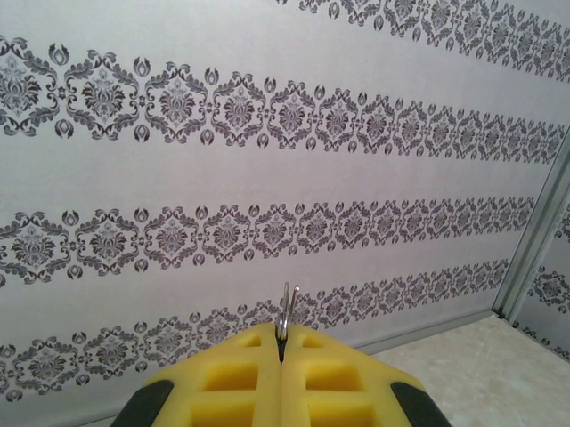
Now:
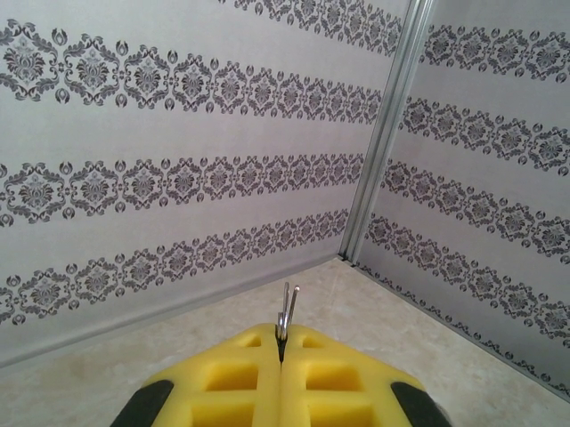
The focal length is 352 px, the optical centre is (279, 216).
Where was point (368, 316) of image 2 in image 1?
[556, 399]
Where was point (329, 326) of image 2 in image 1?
[508, 405]
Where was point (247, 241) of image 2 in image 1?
[401, 290]
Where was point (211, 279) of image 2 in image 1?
[362, 329]
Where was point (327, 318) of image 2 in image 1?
[502, 393]
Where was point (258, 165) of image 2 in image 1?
[425, 210]
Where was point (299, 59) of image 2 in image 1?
[482, 95]
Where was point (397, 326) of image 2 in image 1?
out of view
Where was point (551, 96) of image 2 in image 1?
out of view
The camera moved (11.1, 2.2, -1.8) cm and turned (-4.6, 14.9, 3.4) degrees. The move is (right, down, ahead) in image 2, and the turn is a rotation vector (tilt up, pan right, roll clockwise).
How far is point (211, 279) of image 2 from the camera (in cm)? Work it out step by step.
Match in image 1: (362, 329)
Lens distortion: small
Without the rotation = (362, 329) rotated by (4.6, -14.9, -3.4) degrees = (274, 294)
Shift in x = 274 - 211 = 63 px
Pixels from centre = 274 - 279 = -5 px
Depth = (focal length * move right - pixels from centre * move ahead) / shift = (352 * 11.1 - (-5) * (-1.8)) / 63 = (3907.2 - 9) / 63 = 3898.2 / 63 = 61.9 cm
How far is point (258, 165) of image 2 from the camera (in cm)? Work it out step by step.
Match in image 1: (425, 210)
Lens distortion: small
Without the rotation = (425, 210) rotated by (4.6, -14.9, -3.4) degrees = (325, 177)
Shift in x = 325 - 258 = 67 px
Pixels from centre = 325 - 279 = 46 px
Depth = (focal length * move right - pixels from centre * move ahead) / shift = (352 * 11.1 - 46 * (-1.8)) / 67 = (3907.2 - (-82.8)) / 67 = 3990 / 67 = 59.6 cm
